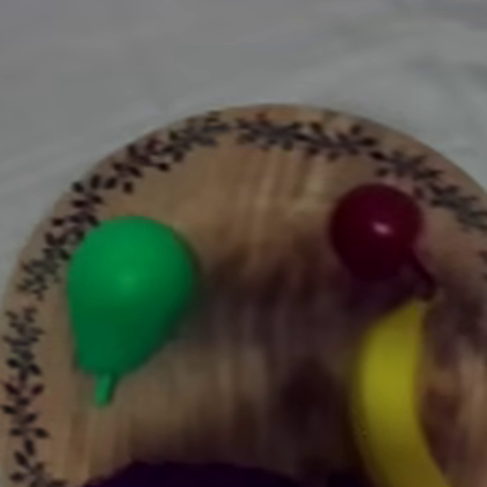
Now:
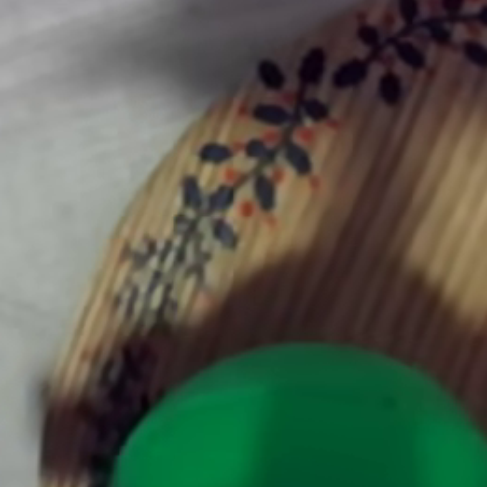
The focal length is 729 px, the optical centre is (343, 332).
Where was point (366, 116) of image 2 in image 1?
[118, 200]
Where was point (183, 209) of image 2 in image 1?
[47, 246]
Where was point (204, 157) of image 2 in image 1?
[54, 223]
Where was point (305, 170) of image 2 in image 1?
[95, 225]
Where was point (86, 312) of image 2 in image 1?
[5, 296]
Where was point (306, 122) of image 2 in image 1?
[94, 205]
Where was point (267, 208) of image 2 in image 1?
[80, 242]
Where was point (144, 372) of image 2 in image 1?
[31, 319]
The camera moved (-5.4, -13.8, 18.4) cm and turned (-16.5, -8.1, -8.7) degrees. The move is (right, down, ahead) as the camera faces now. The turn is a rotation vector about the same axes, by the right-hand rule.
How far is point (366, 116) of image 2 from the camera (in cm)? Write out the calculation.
Same point in image 1: (118, 200)
Lens distortion: too large to triangulate
Depth ≈ 16.0 cm
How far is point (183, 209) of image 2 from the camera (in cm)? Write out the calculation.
Same point in image 1: (47, 246)
Lens distortion: too large to triangulate
Depth ≈ 16.1 cm
